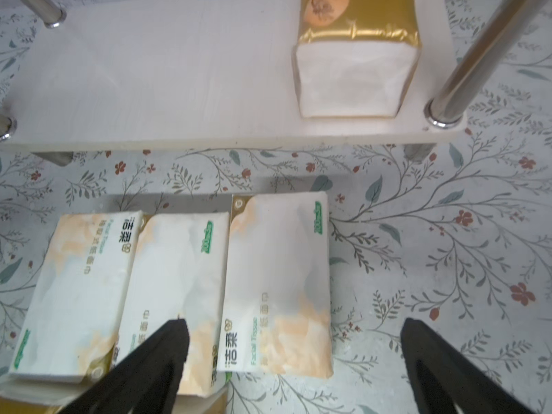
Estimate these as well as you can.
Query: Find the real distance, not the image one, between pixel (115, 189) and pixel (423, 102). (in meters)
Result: Just about 0.367 m.
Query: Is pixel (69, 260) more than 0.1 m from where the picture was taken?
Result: yes
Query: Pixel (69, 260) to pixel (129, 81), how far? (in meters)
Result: 0.185 m
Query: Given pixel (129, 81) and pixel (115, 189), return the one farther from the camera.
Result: Pixel (115, 189).
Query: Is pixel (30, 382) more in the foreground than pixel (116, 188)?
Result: yes
